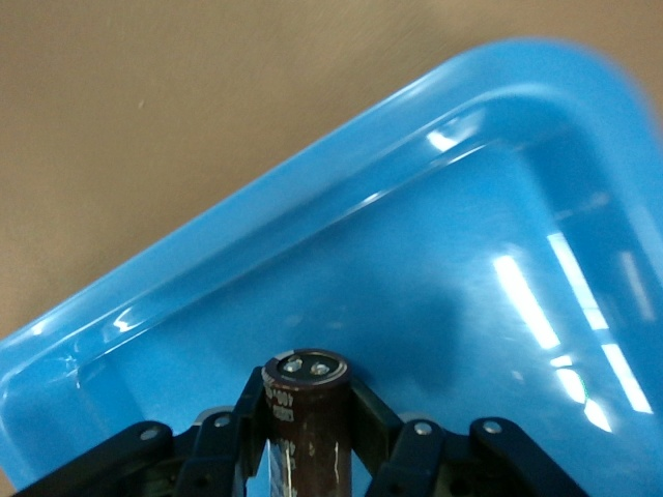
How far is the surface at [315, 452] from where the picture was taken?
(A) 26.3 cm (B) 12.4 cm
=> B
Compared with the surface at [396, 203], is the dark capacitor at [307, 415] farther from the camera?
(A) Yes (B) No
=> B
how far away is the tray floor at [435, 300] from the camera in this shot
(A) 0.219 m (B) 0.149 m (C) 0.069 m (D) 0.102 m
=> B
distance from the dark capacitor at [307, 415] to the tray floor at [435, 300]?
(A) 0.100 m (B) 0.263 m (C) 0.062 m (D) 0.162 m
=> C
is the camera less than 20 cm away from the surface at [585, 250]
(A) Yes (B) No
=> A
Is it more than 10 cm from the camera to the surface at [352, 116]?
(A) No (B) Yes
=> B
